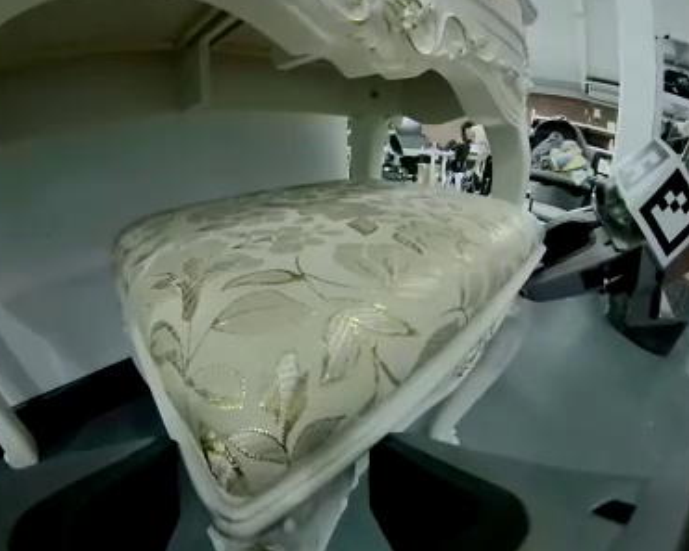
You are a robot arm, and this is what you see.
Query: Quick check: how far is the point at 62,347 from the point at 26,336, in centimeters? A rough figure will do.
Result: Around 7 cm
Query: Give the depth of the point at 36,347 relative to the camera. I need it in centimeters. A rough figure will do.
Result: Around 29 cm
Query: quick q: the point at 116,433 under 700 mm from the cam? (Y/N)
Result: Y
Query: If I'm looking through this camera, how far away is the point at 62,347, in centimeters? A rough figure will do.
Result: Around 33 cm
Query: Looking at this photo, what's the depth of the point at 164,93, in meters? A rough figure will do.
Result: Around 0.35 m
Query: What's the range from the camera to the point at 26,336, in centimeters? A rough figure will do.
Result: Around 27 cm
